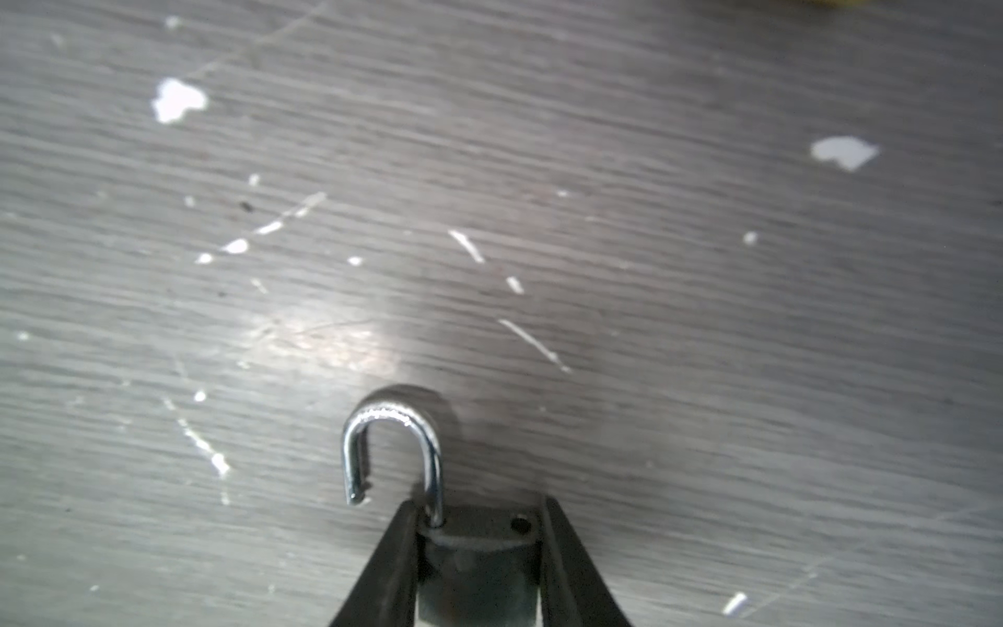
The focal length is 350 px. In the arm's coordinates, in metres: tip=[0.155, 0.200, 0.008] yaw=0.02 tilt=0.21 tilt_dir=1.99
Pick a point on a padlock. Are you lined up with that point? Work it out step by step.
Padlock: pixel (477, 565)
Going straight down, the gripper lands at: (475, 517)
Gap right in the image ≈ 0.001 m
Gap up in the image ≈ 0.000 m
Image right, in the arm's axes = (cos(yaw), sin(yaw)) = (cos(0.02), sin(0.02)) = (1.000, 0.020)
Image up, in the arm's axes = (-sin(yaw), cos(yaw)) = (-0.020, 1.000)
Move = gap right * image right + gap up * image up = 0.001 * (1.000, 0.020) + 0.000 * (-0.020, 1.000) = (0.001, 0.000) m
New position = tip + move = (0.155, 0.200) + (0.001, 0.000) = (0.156, 0.200) m
Length of the move = sqrt(0.001^2 + 0.000^2) = 0.001 m
Lined up (within 0.02 m)? 0.001 < 0.02, so yes
